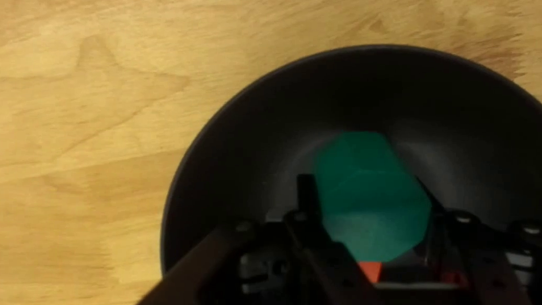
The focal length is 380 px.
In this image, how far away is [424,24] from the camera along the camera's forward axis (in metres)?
0.189

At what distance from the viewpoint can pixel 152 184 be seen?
229 millimetres

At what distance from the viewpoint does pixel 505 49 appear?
7.26 inches

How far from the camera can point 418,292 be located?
9.3cm

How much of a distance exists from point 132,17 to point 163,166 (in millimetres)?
84

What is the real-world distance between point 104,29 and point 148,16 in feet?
0.089

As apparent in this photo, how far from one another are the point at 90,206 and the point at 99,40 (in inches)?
3.89

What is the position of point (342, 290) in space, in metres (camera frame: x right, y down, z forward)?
(0.016, 0.031, 0.085)

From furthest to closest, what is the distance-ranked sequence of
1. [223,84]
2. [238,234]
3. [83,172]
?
[83,172] → [223,84] → [238,234]

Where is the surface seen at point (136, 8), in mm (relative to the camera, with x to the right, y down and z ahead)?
(-73, -79, 213)

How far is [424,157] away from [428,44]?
2.30 inches

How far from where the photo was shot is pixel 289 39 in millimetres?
202

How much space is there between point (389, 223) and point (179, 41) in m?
0.149

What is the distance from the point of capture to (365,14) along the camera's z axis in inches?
7.60

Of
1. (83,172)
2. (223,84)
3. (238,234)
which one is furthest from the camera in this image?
(83,172)

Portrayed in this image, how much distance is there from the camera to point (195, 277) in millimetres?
97

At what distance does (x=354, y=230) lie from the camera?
131 mm

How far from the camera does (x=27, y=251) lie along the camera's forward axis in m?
0.252

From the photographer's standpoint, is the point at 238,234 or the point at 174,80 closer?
the point at 238,234

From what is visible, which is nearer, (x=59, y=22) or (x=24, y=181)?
(x=59, y=22)

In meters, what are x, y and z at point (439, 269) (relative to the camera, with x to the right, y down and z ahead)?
(0.056, 0.039, 0.125)

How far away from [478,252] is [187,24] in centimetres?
17.7
